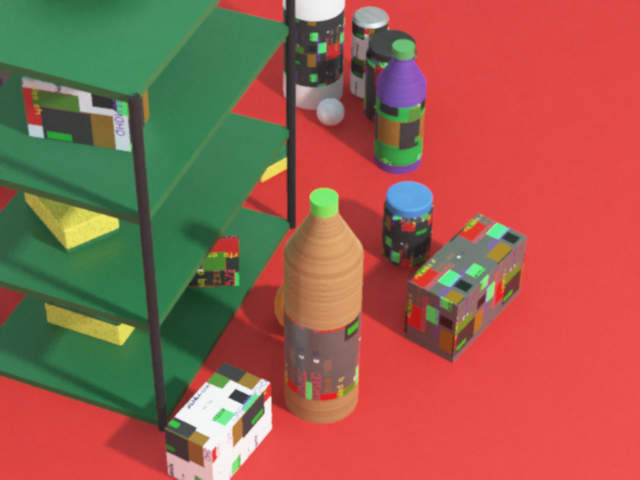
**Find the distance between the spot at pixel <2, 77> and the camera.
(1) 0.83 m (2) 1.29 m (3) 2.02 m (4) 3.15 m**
3

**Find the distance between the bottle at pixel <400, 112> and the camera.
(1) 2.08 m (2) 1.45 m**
1

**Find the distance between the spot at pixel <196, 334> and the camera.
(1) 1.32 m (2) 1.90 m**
2

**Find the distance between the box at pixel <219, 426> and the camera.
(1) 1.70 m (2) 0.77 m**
1

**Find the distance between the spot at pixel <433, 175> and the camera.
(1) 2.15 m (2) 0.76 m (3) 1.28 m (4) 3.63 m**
1

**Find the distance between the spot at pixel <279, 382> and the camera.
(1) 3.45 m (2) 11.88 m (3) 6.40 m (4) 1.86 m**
4

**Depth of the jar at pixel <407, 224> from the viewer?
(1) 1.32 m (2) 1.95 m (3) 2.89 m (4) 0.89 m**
2

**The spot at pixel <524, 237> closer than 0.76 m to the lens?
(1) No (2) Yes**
1

